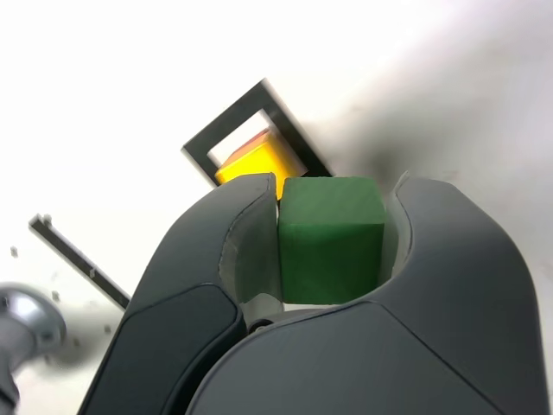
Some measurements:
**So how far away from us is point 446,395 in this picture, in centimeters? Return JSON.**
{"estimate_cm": 4.8}

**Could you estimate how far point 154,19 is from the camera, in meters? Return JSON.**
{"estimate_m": 0.268}

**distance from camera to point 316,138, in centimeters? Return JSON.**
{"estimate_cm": 29.9}

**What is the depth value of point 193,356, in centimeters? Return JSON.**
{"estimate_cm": 6.1}

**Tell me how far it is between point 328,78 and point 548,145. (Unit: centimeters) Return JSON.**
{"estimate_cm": 19.9}

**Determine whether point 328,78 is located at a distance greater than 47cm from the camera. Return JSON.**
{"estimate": false}

